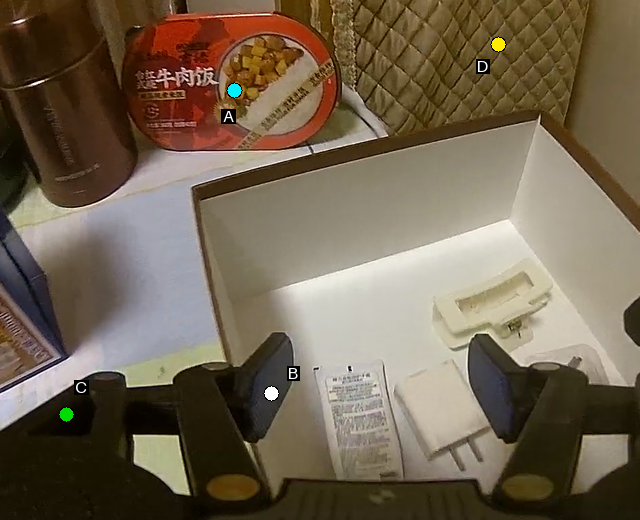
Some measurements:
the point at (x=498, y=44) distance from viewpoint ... 57.9 centimeters
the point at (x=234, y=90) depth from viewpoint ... 43.3 centimeters
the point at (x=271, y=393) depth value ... 12.0 centimeters
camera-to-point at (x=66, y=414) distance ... 8.4 centimeters
